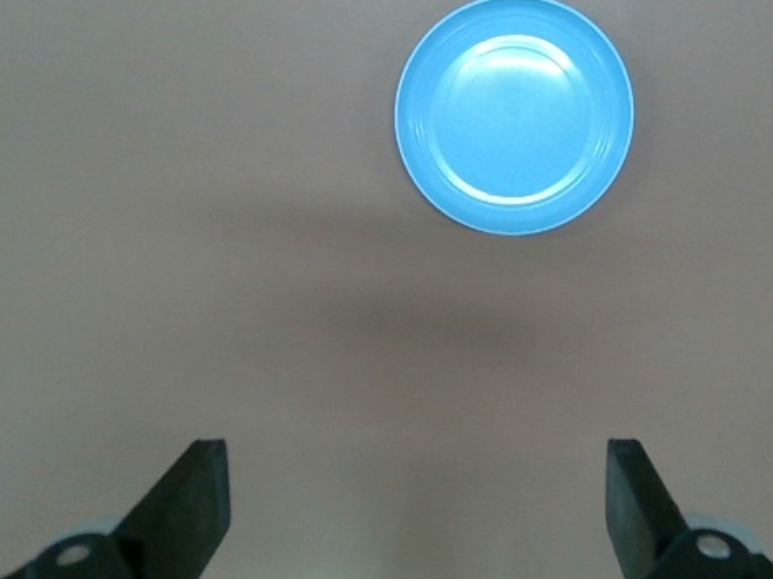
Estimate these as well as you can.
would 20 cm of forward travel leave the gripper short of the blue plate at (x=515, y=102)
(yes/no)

yes

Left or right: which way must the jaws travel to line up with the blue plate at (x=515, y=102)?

right

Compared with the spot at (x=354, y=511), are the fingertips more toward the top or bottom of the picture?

top

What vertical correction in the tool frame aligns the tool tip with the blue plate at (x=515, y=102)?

11.9 cm up

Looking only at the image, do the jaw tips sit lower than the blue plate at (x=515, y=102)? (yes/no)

yes

